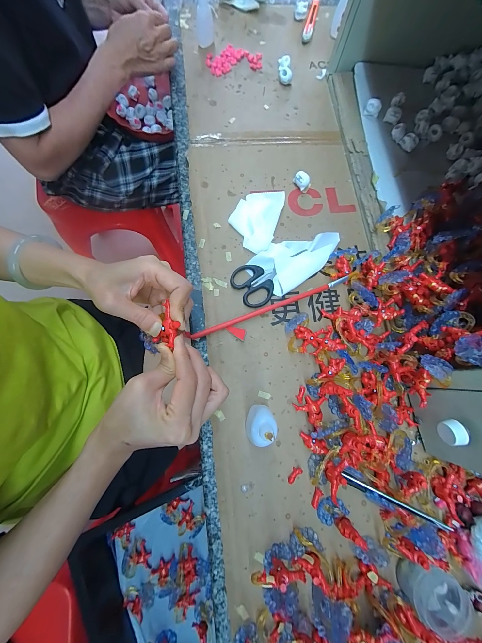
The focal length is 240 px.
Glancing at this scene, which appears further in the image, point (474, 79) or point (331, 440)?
point (474, 79)

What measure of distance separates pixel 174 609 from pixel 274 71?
1050mm

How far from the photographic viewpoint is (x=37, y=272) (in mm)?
277

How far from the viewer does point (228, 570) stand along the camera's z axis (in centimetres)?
29.3

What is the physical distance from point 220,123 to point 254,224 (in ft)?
0.69

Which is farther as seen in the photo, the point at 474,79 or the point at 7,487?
the point at 474,79

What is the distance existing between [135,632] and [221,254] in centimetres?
71.3

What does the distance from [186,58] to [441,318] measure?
2.054ft

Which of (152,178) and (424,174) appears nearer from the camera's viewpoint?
(424,174)

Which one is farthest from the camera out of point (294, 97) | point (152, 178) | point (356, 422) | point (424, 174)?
point (152, 178)

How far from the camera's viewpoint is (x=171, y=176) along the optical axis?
0.59 metres

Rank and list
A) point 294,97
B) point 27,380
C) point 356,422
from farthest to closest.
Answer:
point 294,97 > point 356,422 > point 27,380

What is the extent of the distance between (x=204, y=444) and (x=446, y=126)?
0.65 m

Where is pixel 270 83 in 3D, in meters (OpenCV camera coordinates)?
(0.056, -0.445, 0.456)

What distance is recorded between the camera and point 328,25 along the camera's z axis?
50.6 centimetres

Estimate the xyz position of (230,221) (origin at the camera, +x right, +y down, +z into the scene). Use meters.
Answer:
(-0.016, -0.157, 0.381)

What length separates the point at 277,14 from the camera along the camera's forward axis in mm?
497

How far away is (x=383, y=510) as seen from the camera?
0.31m

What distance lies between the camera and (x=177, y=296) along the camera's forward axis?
0.23m

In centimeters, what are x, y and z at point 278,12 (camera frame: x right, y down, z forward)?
(7.6, -62.9, 49.7)

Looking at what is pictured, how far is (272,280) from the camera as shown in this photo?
0.37 meters

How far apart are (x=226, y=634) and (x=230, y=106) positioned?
769mm

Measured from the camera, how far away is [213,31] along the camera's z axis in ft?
1.58
